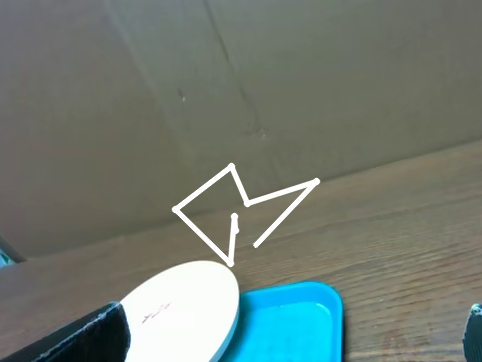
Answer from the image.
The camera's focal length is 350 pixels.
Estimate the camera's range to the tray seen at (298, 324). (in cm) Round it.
35cm.
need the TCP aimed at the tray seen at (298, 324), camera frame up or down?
Down.
